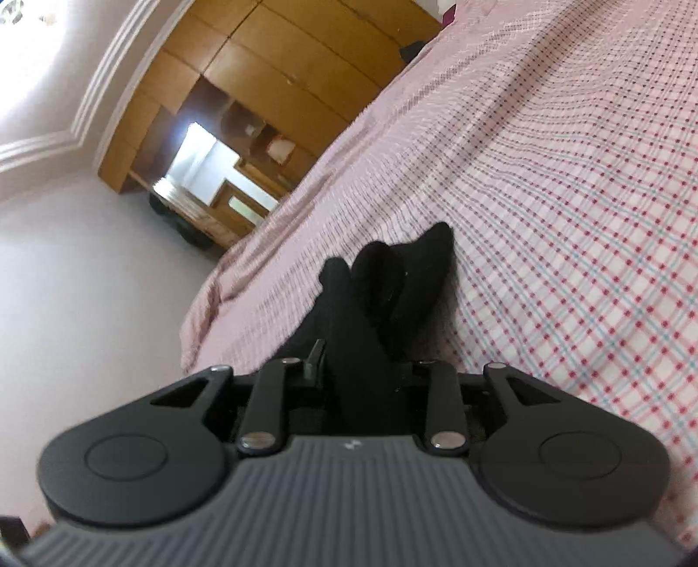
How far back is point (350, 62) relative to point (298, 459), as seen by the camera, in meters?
2.27
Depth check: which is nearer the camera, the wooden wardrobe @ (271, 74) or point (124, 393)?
point (124, 393)
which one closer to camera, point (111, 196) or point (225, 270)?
point (225, 270)
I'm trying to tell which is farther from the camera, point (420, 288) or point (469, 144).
point (469, 144)
